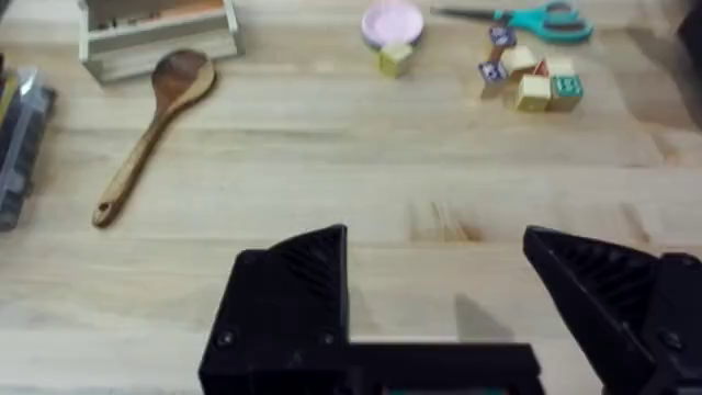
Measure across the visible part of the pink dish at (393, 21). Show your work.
Physical size ≈ 7.9 cm
Opposite edges: (362, 23), (422, 23)
Apparent size = 422 - 362 = 60 px
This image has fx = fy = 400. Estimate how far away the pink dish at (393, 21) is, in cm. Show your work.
Distance from the camera = focal length * physical size / apparent size = 400 * 7.9 / 60 = 52.7 cm
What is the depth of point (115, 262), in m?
0.40
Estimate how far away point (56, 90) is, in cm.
49.7
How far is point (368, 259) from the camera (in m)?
0.39
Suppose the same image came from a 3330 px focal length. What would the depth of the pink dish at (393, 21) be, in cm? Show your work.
Distance from the camera = focal length * physical size / apparent size = 3330 * 7.9 / 60 = 438.4 cm
